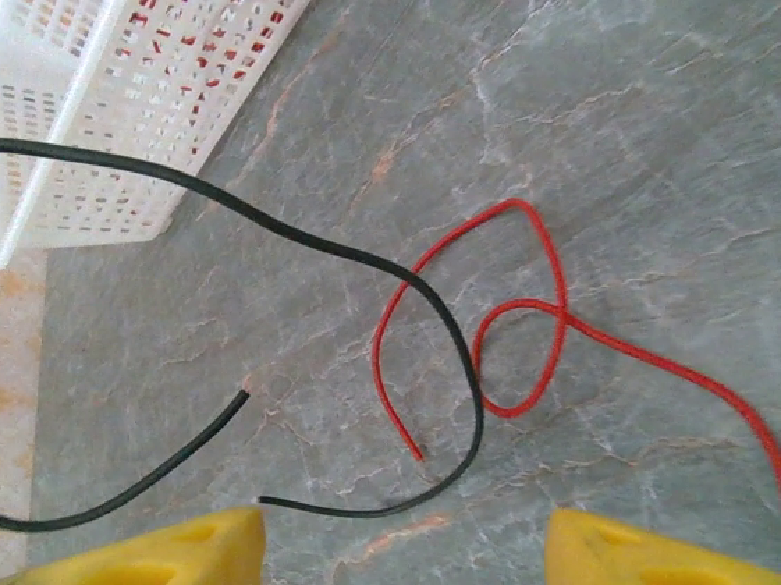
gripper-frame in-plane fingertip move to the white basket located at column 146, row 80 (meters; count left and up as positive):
+0.141, +0.066
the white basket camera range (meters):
0.293
